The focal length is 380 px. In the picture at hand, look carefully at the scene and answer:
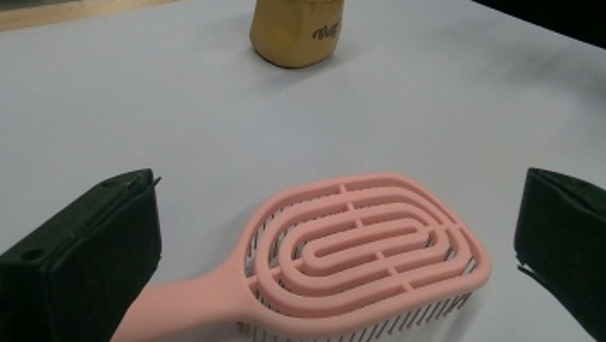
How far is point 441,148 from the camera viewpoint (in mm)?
278

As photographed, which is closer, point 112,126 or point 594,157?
point 112,126

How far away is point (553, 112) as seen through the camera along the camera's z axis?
34.6cm

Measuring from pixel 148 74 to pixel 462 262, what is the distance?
10.21 inches

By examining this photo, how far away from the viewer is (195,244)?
0.614ft

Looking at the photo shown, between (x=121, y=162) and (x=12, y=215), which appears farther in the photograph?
(x=121, y=162)

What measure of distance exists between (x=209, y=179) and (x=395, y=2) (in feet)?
1.388

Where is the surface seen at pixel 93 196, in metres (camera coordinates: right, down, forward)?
(-0.041, 0.005, 0.073)

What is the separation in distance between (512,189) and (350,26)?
26.5 cm

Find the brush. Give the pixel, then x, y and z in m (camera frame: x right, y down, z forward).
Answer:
(346, 255), at (0.018, 0.035, 0.157)

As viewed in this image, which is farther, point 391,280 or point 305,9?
point 305,9

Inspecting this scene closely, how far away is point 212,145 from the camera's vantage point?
0.244 meters

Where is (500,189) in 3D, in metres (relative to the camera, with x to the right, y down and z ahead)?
(0.134, 0.013, 0.254)

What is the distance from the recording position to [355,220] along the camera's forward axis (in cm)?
17.2

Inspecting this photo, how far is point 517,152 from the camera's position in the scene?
0.954 ft

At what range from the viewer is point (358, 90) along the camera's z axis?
0.324 meters

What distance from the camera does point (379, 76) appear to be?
0.348 meters

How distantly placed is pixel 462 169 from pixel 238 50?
22.0cm
